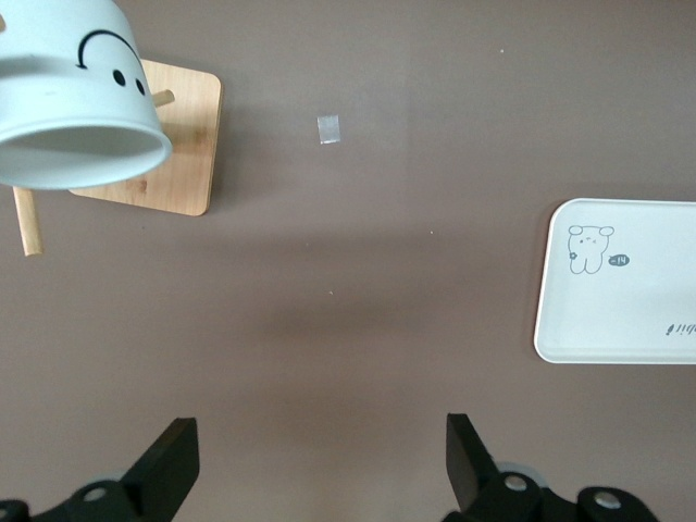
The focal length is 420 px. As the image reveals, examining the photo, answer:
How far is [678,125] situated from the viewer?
0.51 metres

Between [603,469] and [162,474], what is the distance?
0.69 metres

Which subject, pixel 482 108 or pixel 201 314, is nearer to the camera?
pixel 482 108

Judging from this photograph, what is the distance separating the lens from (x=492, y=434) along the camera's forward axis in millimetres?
593

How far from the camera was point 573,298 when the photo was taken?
1.803 ft

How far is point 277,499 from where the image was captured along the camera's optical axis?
60.3 cm

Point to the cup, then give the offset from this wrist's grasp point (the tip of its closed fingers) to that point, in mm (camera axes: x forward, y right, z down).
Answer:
(65, 98), offset (38, -128, -143)

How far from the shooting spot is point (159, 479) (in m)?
0.12

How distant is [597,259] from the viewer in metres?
0.54

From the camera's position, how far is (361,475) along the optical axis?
1.968 ft

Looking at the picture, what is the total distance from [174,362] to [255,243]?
19.4cm

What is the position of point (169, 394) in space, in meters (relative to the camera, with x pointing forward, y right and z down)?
(0.558, -0.243, 0.171)

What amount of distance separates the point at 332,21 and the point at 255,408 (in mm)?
488

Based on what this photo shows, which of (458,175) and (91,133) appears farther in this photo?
(458,175)

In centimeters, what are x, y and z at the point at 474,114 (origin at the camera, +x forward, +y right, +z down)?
(49.4, 14.5, -17.8)

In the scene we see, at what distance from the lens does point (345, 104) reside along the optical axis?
486 millimetres

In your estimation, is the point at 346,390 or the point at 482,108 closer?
the point at 482,108

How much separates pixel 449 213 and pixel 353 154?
13.7 centimetres
